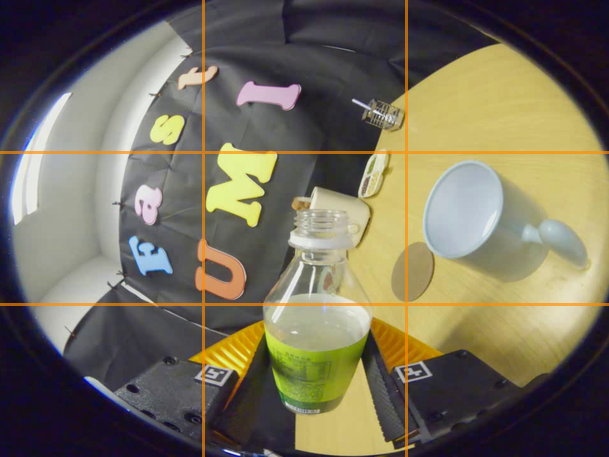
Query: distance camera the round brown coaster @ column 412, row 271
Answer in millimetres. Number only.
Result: 301
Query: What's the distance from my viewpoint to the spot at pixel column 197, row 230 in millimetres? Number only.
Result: 911
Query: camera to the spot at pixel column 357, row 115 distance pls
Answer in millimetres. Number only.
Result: 678
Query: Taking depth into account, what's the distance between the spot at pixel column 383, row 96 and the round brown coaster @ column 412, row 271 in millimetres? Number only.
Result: 806
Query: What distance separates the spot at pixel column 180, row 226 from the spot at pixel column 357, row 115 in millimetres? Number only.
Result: 1013
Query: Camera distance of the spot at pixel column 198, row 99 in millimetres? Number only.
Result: 728
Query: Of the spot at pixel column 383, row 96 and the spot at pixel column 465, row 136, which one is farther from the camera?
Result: spot at pixel column 383, row 96
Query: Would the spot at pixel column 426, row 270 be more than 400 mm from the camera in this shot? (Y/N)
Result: N.
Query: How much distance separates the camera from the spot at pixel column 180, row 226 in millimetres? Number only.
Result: 914
